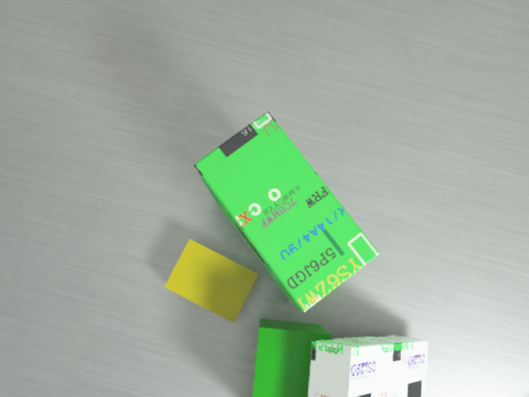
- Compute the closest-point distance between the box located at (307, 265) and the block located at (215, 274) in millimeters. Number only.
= 5
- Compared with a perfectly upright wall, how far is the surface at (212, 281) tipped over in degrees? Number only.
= 90
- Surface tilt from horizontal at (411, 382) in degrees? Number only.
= 52
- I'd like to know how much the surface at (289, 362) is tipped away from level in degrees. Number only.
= 0
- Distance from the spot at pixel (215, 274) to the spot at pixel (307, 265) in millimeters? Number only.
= 91
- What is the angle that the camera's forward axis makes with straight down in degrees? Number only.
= 9
